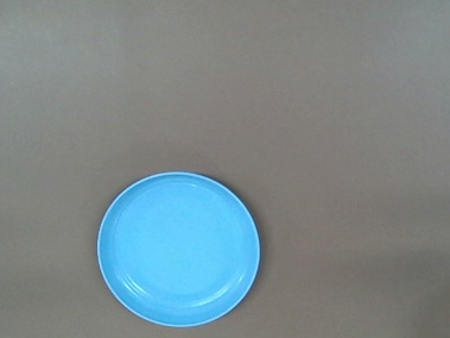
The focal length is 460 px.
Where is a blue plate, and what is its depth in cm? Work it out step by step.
Location: (179, 243)
Opposite edges: (97, 249), (259, 249)
Size in the image = 259 − 97 = 162 px
Real size ≈ 20.0 cm
Depth = focal length × real size ÷ size in the image = 460 × 20.0 ÷ 162 = 56.8 cm
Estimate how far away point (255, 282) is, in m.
0.591
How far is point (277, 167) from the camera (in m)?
0.564
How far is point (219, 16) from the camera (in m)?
0.531
